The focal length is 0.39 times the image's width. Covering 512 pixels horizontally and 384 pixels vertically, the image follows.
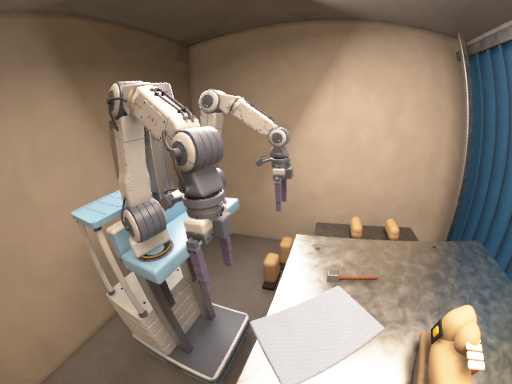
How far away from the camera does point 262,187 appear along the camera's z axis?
2.335m

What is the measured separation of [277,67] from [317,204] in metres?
1.549

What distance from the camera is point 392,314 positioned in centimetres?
48.7

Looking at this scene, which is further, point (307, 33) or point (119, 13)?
point (307, 33)

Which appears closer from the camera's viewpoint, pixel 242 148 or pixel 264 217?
pixel 242 148

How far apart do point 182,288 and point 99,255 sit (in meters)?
0.875

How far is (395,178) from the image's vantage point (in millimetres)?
1768

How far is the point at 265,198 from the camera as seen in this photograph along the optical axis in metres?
2.369

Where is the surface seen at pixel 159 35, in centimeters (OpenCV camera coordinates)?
(-103.7, -168.2, 152.8)

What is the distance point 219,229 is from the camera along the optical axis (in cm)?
31.3

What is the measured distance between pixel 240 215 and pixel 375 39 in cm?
260.4

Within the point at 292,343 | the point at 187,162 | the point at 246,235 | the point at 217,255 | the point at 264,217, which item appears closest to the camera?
the point at 187,162

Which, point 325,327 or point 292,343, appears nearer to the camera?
point 292,343

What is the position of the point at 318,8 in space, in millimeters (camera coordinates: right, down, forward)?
(574, -1686, 1242)

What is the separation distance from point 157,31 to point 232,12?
2.620 feet

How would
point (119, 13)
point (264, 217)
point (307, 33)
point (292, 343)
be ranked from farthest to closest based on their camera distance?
point (264, 217)
point (307, 33)
point (119, 13)
point (292, 343)

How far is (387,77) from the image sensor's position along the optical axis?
4.808 ft

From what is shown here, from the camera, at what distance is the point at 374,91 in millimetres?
1570

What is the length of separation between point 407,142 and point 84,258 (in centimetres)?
309.1

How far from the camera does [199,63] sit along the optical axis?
6.762ft

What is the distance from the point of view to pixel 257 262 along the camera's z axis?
2.086 metres

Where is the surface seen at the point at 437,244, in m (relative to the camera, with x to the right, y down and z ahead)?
(0.997, 0.289, 0.762)

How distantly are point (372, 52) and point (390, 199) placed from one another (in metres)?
1.557
